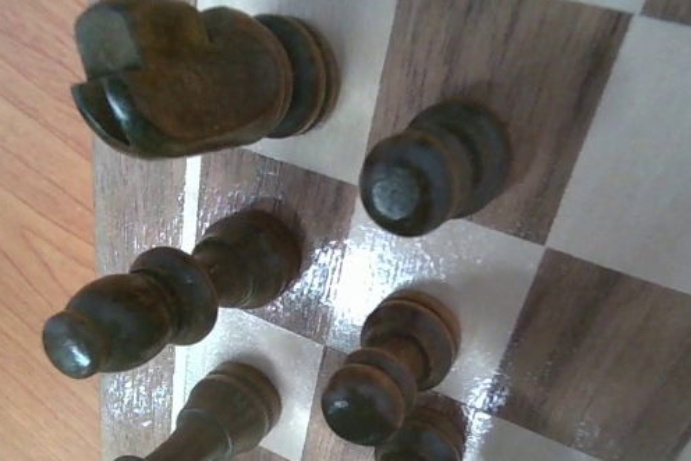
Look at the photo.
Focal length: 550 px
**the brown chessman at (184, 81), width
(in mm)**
Close to 16 mm.

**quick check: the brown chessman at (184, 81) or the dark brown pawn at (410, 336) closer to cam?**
The brown chessman.

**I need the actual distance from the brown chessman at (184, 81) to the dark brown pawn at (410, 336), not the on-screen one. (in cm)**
About 4.5 cm, straight-line.

